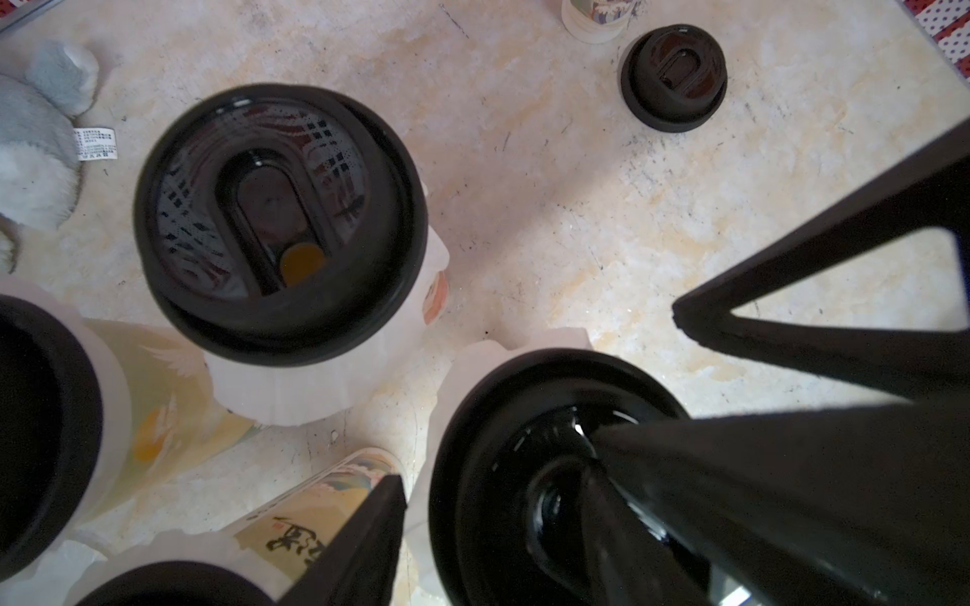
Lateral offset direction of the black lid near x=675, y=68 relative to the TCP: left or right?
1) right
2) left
1)
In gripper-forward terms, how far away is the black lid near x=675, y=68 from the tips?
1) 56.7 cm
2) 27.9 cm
2)
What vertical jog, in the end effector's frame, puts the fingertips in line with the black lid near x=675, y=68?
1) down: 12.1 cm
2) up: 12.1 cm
2)
